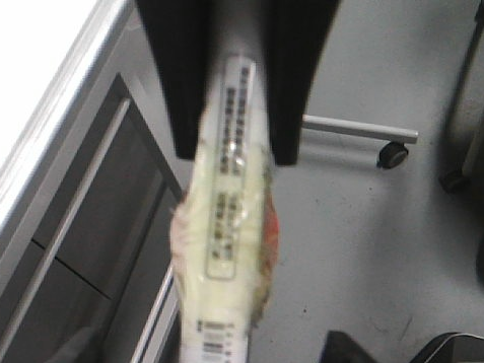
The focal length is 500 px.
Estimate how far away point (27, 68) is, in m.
0.337
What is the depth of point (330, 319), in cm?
103.4
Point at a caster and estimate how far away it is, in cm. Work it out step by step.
Location: (393, 154)
Edges: (380, 167), (403, 144)
Size in pixels = √((403 - 380)² + (167 - 144)²) = 33 px
Real size ≈ 7.3 cm
Distance from the camera = focal length × real size / size in pixels = 500 × 7.3 / 33 = 110.6 cm
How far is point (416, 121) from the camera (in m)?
1.206
